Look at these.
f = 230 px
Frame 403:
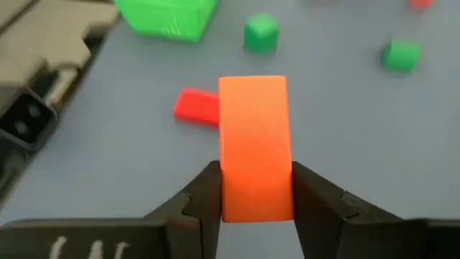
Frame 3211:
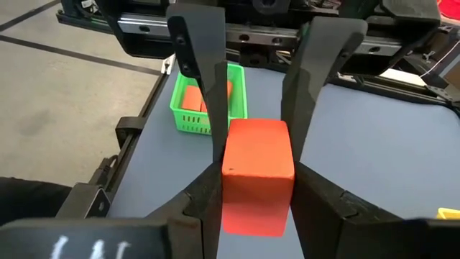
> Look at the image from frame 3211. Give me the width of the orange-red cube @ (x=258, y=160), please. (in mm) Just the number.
28
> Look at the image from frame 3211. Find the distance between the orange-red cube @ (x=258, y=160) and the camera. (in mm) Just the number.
93
